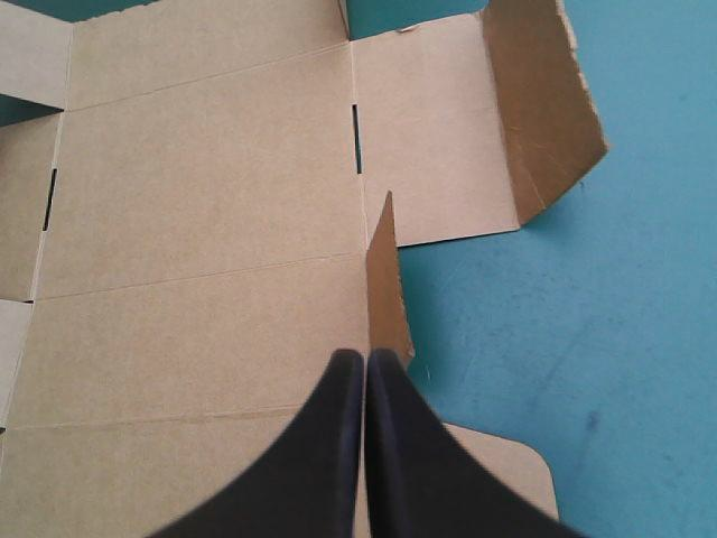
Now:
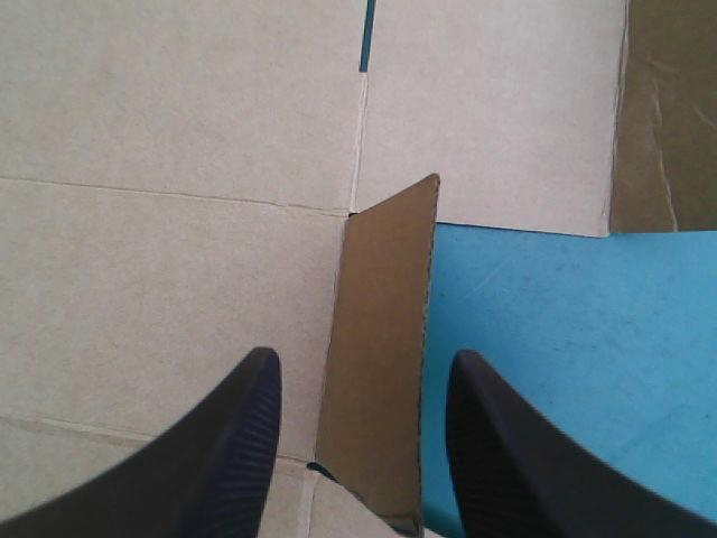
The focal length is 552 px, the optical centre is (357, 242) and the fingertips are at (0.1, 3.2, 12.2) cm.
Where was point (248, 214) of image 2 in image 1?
[308, 267]
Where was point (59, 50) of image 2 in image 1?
[189, 205]
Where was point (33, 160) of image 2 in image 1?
[181, 268]
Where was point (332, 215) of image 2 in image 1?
[357, 255]
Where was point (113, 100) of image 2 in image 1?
[223, 223]
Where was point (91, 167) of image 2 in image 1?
[215, 263]
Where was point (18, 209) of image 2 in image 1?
[175, 297]
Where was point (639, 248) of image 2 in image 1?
[540, 231]
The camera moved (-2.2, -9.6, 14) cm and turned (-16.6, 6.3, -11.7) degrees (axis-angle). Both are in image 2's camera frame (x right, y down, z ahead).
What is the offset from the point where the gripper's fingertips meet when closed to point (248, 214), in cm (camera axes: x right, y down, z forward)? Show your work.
Same point in image 1: (308, 267)
Lens distortion: small
With the camera's turn undone = (308, 267) rotated by (16.6, -6.3, 11.7) degrees = (256, 87)
Parallax in y = 87 - 214 = -127 px
Pixels from centre = 87 - 242 = -155 px
Depth = (focal length * move down - pixels from centre * move ahead) / parallax = (552 * (-9.6) - (-155) * 14) / (-127) = (-5299.2 - (-2170)) / (-127) = -3129.2 / (-127) = 24.6 cm
Right of the camera = (x - centre x) * depth / focal length = (248 - 357) * 24.6 / 552 = -4.9 cm
Down from the camera = (y - centre y) * depth / focal length = (214 - 242) * 24.6 / 552 = -1.2 cm
From the fingertips = (right, down, depth) - fingertips = (-4.9, -1.2, 24.6) - (0.1, 3.2, 12.2) = (-5.0, -4.4, 12.4) cm
Between the fingers? no
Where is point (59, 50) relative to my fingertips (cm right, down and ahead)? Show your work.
Same point in image 1: (189, 205)
Lens distortion: small
With the camera's turn undone = (189, 205) rotated by (16.6, -6.3, 11.7) degrees = (134, -13)
Parallax in x = 134 - 59 = 75 px
Pixels from centre = 134 - 357 = -223 px
Depth = (focal length * move right - pixels from centre * move ahead) / parallax = (552 * (-2.2) - (-223) * 14) / 75 = (-1214.4 - (-3122)) / 75 = 1907.6 / 75 = 25.4 cm
Right of the camera ~ -13.5 cm
Down from the camera ~ -8.8 cm
From the fingertips = (right, down, depth) - fingertips = (-13.5, -8.8, 25.4) - (0.1, 3.2, 12.2) = (-13.6, -12.0, 13.2) cm
Between the fingers? no
